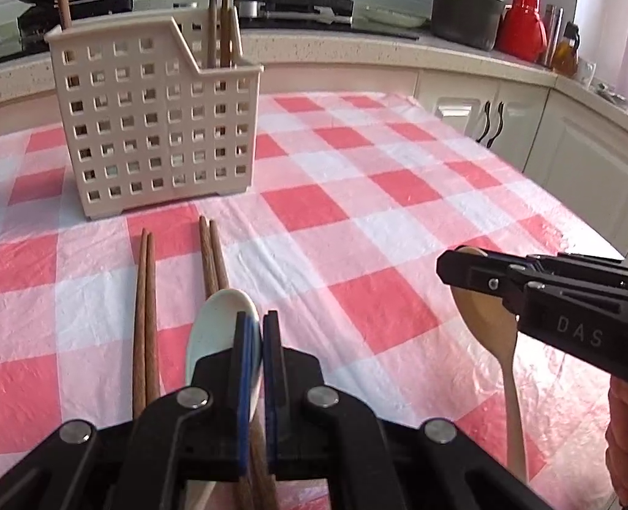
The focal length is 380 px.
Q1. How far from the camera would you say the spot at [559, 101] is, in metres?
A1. 0.889 m

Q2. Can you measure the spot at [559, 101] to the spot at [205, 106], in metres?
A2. 1.099 m

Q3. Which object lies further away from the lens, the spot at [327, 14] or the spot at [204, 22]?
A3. The spot at [327, 14]

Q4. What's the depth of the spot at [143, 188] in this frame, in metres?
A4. 0.260 m

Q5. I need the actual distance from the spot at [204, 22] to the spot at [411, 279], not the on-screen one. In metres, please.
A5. 0.262 m

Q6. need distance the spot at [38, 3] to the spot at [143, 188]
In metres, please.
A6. 0.538 m

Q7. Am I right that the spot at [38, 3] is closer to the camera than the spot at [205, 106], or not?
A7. No

